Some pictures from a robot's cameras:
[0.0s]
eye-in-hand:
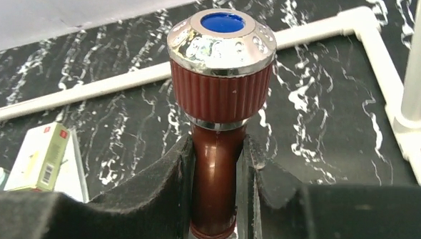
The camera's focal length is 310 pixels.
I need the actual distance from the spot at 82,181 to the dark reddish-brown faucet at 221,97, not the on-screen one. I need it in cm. 44.2
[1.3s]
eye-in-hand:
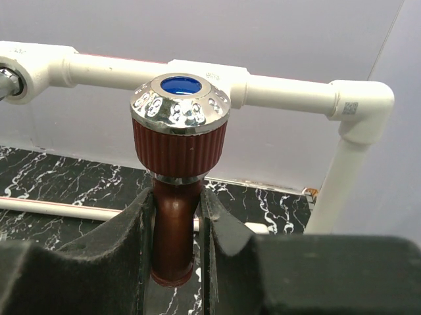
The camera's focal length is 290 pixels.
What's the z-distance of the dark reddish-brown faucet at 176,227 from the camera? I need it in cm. 12.5
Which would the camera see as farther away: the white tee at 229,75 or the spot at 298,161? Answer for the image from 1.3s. spot at 298,161
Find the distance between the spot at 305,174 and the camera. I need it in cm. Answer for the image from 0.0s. 36.5
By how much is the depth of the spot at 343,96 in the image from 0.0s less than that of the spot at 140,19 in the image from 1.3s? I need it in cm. 20.0
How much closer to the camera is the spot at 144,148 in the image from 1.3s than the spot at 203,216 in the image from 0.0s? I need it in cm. 2.5
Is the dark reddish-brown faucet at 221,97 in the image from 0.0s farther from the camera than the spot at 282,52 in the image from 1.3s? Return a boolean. False
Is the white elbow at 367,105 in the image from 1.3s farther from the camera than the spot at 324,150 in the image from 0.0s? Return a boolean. False
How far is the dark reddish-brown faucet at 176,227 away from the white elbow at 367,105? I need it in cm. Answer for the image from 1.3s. 18.1
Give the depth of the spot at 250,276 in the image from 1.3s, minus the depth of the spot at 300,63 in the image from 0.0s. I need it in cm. -41.0
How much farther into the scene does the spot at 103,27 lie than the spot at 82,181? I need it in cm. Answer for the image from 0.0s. 23.1
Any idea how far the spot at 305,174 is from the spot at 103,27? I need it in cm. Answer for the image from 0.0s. 57.3
